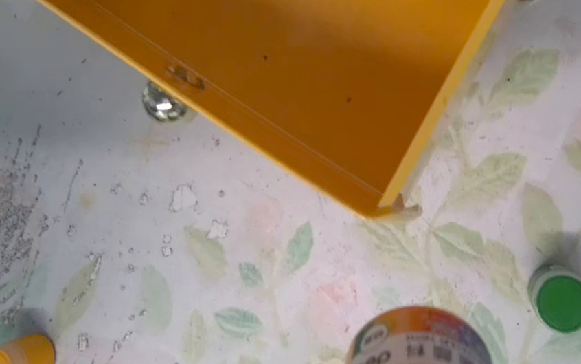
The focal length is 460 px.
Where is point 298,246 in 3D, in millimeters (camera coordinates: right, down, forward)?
(10, 42, 341)

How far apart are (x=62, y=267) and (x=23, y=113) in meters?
0.12

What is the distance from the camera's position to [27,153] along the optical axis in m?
0.43

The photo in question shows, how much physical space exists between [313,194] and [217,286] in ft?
0.31

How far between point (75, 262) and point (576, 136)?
37.8 centimetres

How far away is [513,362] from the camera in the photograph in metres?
0.28

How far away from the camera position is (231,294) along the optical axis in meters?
0.36

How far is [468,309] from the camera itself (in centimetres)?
29.6

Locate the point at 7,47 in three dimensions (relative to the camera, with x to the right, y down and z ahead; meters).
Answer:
(-0.220, -0.105, 0.438)

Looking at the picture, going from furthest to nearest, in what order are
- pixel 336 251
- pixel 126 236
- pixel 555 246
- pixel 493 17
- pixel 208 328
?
1. pixel 126 236
2. pixel 208 328
3. pixel 336 251
4. pixel 555 246
5. pixel 493 17

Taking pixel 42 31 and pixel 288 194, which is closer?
pixel 288 194

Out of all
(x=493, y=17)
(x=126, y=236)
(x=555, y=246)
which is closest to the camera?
(x=493, y=17)

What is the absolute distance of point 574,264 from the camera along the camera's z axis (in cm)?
27.1

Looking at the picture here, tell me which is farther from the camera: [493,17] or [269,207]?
[269,207]

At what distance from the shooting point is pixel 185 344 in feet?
1.22

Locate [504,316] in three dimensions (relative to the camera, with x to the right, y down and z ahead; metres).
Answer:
(0.141, 0.083, 0.287)

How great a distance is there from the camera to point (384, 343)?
85mm

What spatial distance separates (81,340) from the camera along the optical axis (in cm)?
40.4

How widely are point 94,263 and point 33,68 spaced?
0.509 ft

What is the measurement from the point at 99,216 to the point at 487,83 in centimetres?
30.5

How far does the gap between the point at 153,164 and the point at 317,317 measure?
164 mm

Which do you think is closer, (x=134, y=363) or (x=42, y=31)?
(x=134, y=363)

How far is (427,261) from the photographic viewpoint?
306 millimetres
